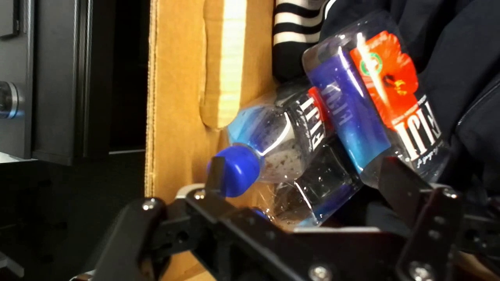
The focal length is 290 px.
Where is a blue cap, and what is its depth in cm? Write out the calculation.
Location: (242, 168)
Edge pixels: (236, 145), (242, 194)
Size in pixels = sqrt((242 - 236)^2 + (194 - 145)^2) = 49 px
True size: about 3.1 cm
Distance from the camera = focal length * true size / size in pixels = 290 * 3.1 / 49 = 18.3 cm
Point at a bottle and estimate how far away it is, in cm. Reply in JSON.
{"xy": [278, 130], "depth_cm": 20.6}
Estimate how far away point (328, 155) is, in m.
0.267
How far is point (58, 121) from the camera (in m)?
0.893
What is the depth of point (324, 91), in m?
0.232
